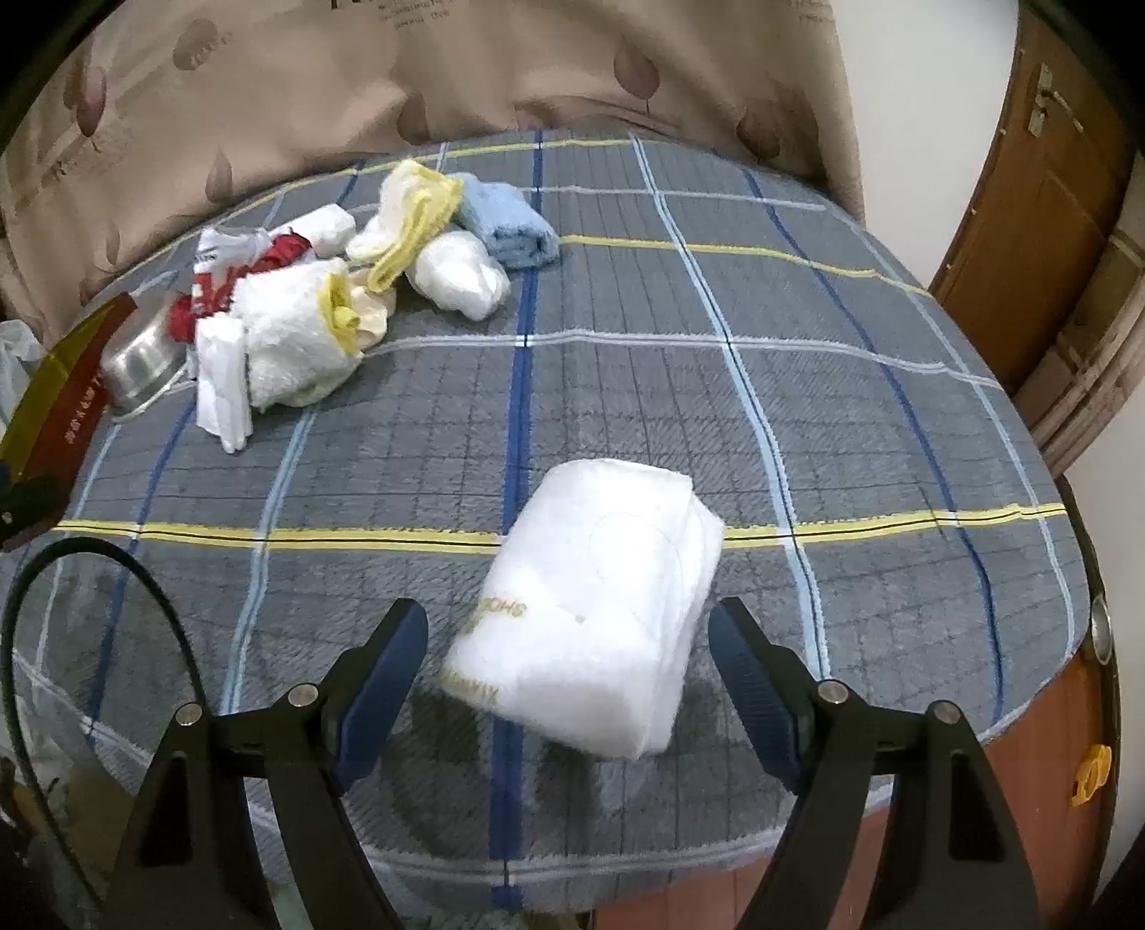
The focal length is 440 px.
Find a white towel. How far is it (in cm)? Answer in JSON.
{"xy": [574, 644], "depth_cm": 10.5}
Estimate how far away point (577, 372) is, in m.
0.196
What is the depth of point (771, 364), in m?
0.203
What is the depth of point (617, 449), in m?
0.172
